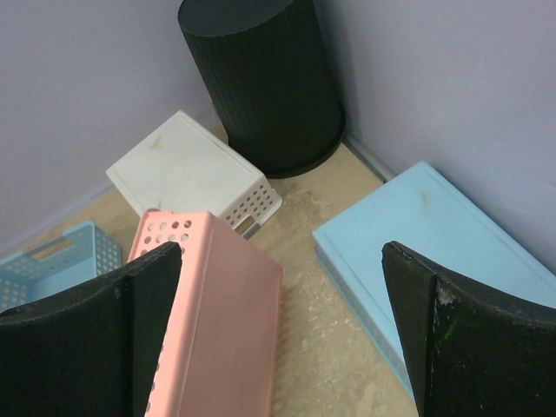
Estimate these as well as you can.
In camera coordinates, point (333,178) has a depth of 60 centimetres.
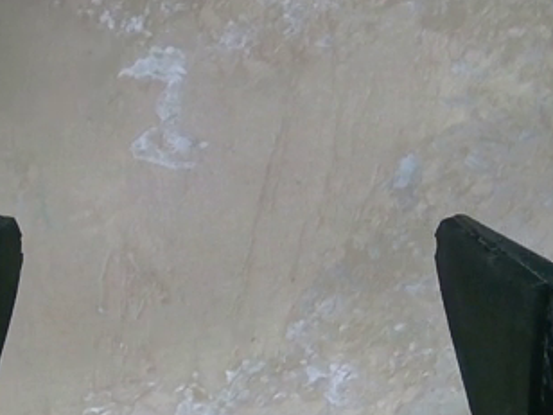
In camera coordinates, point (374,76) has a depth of 32 centimetres.
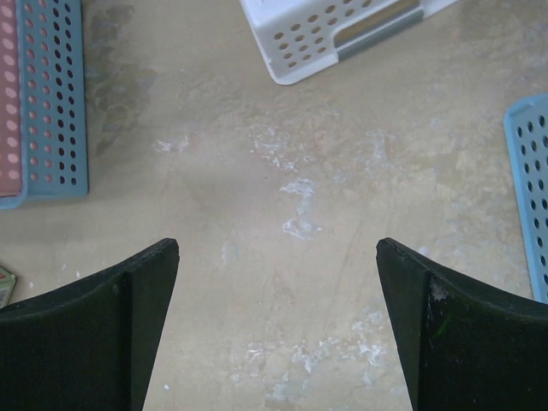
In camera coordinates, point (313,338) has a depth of 32 centimetres.
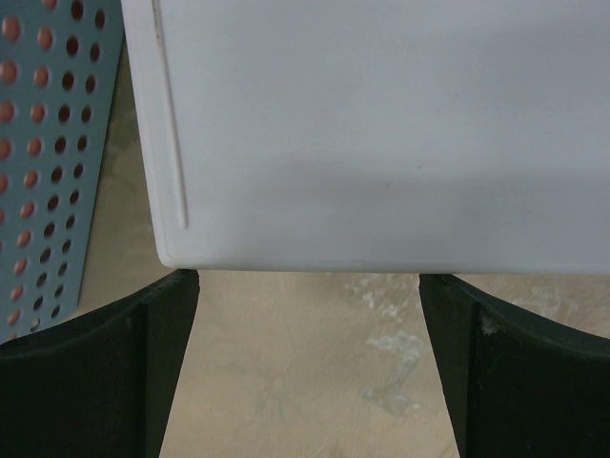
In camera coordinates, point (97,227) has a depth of 23 centimetres.
